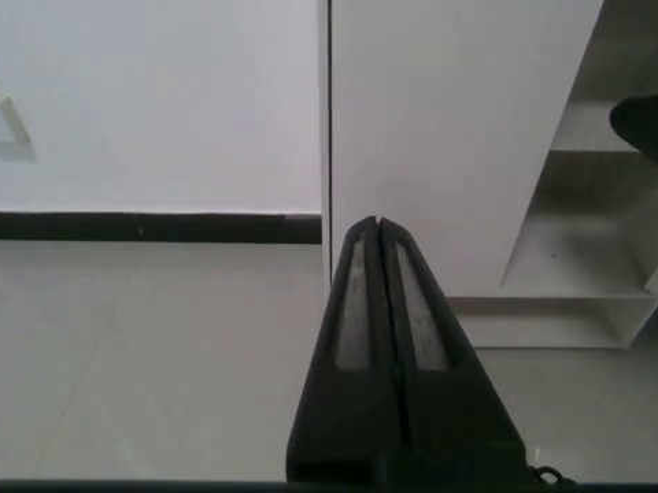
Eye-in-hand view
From the camera, how far is the spot at pixel (117, 77)?
a. 32 centimetres
b. 49 centimetres
c. 74 centimetres
d. 112 centimetres
c. 74 centimetres
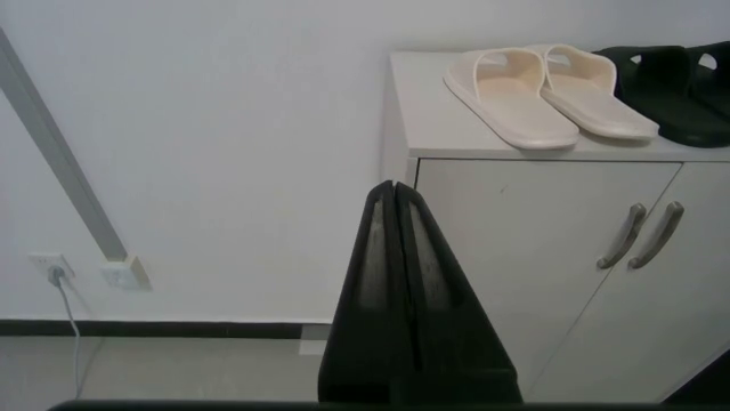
From the camera, how far is the spot at pixel (710, 148)?
a. 60 centimetres
b. 36 centimetres
b. 36 centimetres
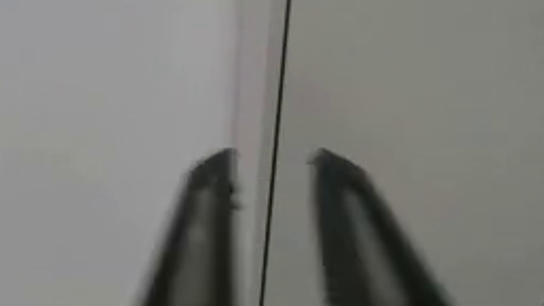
From the camera, how far is the spot at pixel (152, 127)?
a. 55 centimetres
b. 37 centimetres
c. 82 centimetres
c. 82 centimetres
